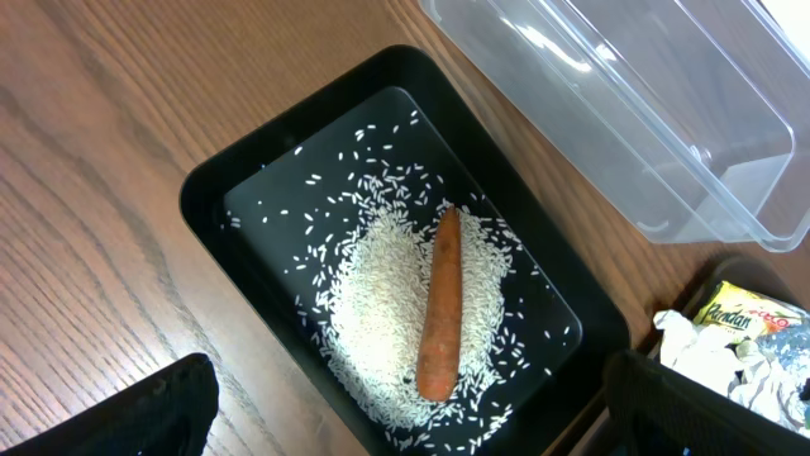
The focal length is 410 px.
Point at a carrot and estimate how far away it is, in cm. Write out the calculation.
Pixel: (439, 347)
Opposite edges: (434, 400), (455, 208)
Size in the image = sqrt((455 - 434)^2 + (400 - 208)^2) = 193 px
Actual size ≈ 13.1 cm
Depth = focal length * actual size / size in the image = 410 * 13.1 / 193 = 27.8 cm
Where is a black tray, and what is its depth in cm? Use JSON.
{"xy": [398, 84], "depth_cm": 30.3}
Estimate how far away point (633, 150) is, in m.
0.270
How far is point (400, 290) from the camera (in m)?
0.283
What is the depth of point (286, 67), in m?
0.294
